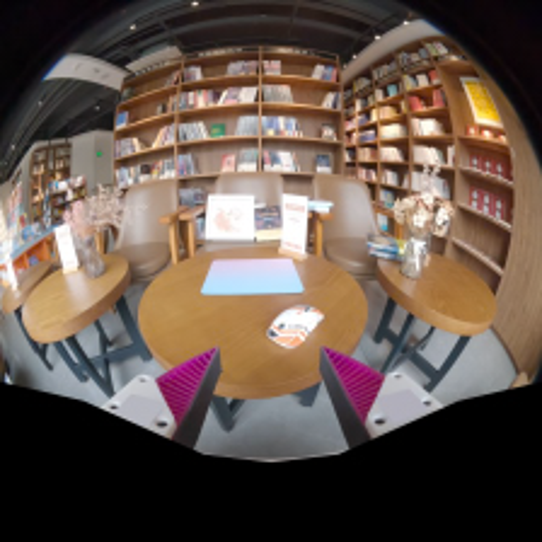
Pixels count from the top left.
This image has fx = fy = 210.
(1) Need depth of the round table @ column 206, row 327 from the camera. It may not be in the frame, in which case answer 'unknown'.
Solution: 40.4 cm
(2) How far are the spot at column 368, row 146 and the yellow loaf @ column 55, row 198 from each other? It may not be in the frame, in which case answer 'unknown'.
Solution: unknown
